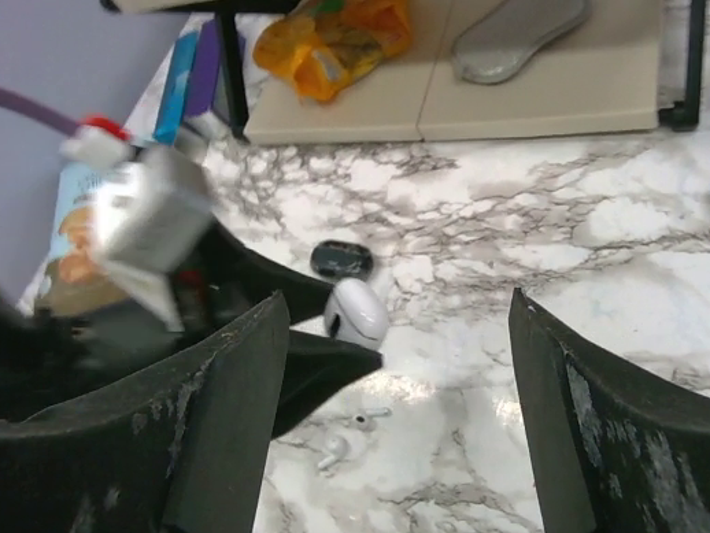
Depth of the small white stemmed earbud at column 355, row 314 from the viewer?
~32.3 cm.
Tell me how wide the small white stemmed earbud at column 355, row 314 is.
~3.9 cm.
